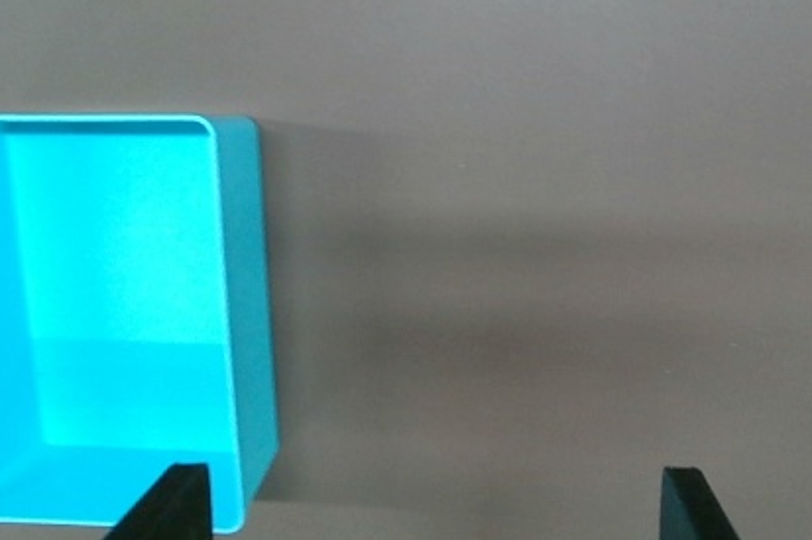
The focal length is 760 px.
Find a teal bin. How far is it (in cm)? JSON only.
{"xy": [85, 246], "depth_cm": 66.0}
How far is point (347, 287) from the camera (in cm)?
64.6
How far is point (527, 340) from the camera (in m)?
0.640
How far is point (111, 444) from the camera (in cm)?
69.3
